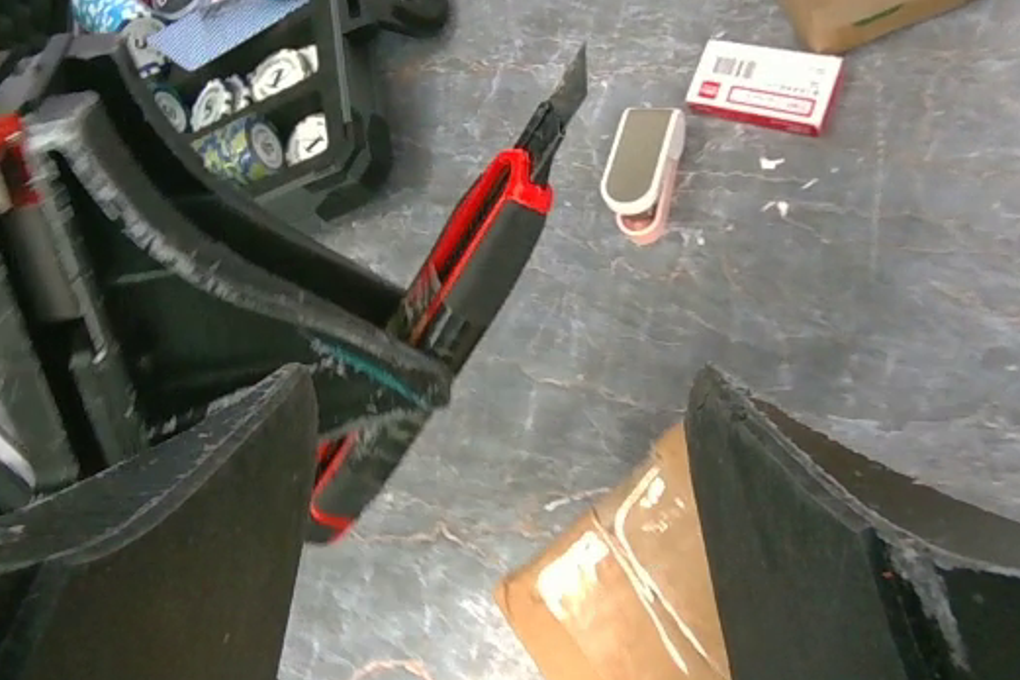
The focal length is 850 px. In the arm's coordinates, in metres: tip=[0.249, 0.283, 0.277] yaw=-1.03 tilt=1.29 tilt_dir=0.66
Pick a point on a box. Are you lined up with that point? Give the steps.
Box: at (609, 604)
Going straight down, the gripper lands at: (636, 466)
Gap right in the image ~ -0.009 m
Gap up in the image ~ -0.037 m
Image right, in the arm's axes = (cos(yaw), sin(yaw)) = (cos(-1.03), sin(-1.03)) = (0.515, -0.857)
Image up, in the arm's axes = (-sin(yaw), cos(yaw)) = (0.857, 0.515)
Move = gap right * image right + gap up * image up = -0.009 * (0.515, -0.857) + (-0.037) * (0.857, 0.515) = (-0.036, -0.011) m
Goal = tip + move = (0.249, 0.283) + (-0.036, -0.011) = (0.213, 0.272) m
Length of the move = sqrt((-0.036)**2 + (-0.011)**2) = 0.038 m
Lined up (within 0.02 m)? 0.038 >= 0.02, so no
